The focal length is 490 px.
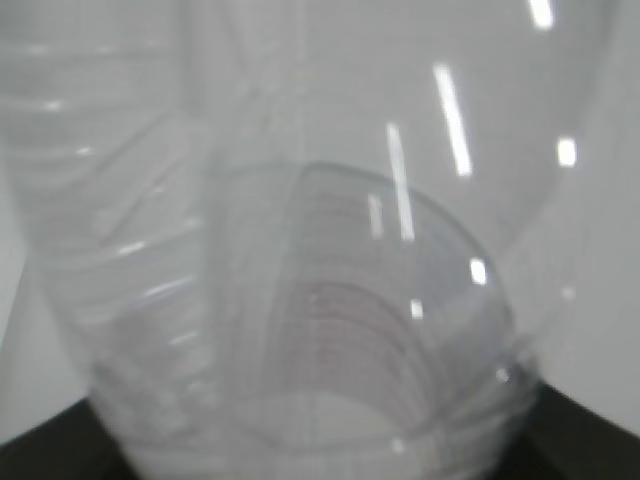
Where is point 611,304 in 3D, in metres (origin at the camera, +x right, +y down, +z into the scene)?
(0.183, 0.052, 0.313)

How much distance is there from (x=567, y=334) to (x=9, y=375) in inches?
15.91

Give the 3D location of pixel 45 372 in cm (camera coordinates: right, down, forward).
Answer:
(-21.3, 11.6, 38.0)

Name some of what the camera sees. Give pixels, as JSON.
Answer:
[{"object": "clear ribbed bottle", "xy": [320, 301]}]

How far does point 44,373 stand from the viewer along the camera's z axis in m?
0.380

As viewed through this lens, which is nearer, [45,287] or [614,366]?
[614,366]

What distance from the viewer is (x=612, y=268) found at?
0.321 metres

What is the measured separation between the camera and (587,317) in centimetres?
31.4

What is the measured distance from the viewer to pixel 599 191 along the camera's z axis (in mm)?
344

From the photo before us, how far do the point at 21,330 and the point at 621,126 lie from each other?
0.483m

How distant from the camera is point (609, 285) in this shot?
31.7cm

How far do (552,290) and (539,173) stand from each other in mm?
91

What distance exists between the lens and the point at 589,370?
11.89 inches

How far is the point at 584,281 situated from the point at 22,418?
16.19 inches

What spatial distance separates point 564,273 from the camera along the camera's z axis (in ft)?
1.084

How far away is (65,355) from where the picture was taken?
0.384 m
